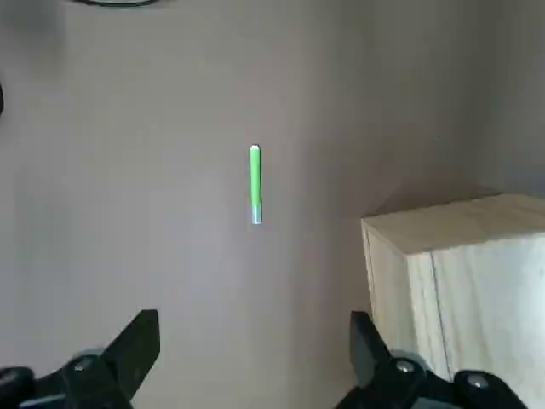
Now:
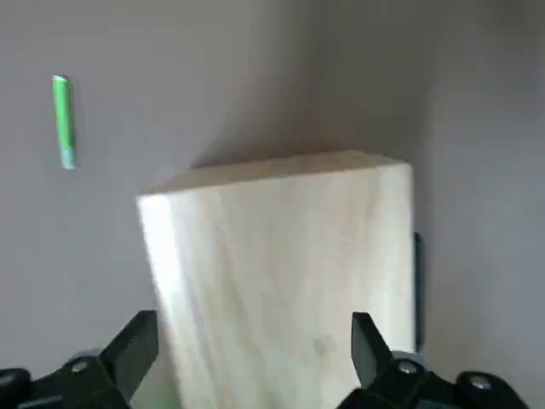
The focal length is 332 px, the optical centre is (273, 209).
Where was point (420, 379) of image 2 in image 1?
on the gripper
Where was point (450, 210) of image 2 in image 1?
out of view
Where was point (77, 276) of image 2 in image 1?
[256, 317]
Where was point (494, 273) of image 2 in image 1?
out of view
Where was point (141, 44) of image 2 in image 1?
[324, 116]
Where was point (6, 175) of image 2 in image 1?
[202, 232]
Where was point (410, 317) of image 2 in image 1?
out of view
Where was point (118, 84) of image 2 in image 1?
[303, 150]
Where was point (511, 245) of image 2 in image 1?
out of view
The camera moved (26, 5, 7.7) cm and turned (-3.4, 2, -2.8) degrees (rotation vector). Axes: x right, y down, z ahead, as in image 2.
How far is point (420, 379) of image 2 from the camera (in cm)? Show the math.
Match in image 1: it moves with the camera, so can't triangulate
Depth ≈ 9.0 cm
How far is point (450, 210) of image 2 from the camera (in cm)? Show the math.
Match in image 1: out of view, so can't triangulate
Depth ≈ 53.5 cm
